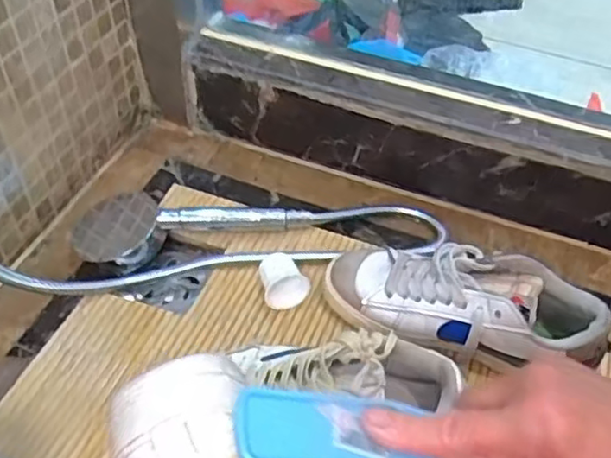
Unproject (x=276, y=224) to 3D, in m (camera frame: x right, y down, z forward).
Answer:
(-0.032, -0.005, 0.757)

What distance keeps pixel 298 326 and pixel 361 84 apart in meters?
0.299

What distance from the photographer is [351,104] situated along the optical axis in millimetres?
779

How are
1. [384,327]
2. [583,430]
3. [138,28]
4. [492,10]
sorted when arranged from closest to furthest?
[583,430] → [384,327] → [138,28] → [492,10]

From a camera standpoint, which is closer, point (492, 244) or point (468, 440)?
point (468, 440)

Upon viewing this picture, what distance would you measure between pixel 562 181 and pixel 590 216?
61mm

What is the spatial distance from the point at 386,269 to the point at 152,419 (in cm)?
40.4

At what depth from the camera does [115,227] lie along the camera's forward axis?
84.1 centimetres

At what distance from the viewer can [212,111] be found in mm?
882

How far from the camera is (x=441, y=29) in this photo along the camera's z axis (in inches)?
44.71

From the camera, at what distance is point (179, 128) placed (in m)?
0.911

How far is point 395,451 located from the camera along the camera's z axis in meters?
0.310

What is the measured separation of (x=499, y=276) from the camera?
0.642 m

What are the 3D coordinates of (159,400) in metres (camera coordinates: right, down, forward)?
(-0.068, 0.081, 0.314)

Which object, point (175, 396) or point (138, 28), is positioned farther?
point (138, 28)

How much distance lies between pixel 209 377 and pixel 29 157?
492mm

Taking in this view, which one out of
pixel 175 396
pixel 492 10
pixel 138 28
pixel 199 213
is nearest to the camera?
pixel 175 396

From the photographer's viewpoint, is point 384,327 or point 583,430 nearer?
point 583,430

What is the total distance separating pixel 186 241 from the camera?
77.3cm

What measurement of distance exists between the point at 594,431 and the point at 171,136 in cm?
72.8

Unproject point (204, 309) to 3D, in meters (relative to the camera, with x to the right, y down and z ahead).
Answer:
(-0.102, 0.082, 0.673)

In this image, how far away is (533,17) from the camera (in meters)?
1.203

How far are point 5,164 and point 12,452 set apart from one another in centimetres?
28.4
